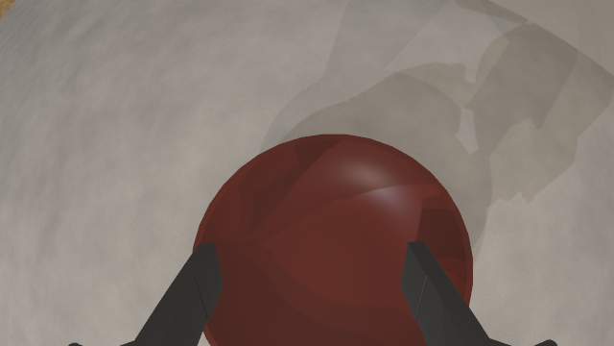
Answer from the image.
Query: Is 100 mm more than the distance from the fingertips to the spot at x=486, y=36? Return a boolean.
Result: false
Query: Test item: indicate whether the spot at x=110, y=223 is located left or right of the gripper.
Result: Left, that's it.
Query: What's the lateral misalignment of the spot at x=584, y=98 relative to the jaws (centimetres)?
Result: Maybe 20.3 cm to the right.
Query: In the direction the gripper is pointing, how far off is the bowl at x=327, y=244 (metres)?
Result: 0.022 m along the approach axis.
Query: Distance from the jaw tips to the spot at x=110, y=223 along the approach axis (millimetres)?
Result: Approximately 41 mm.
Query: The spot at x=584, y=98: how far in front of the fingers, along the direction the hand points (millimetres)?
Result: 62 mm ahead.
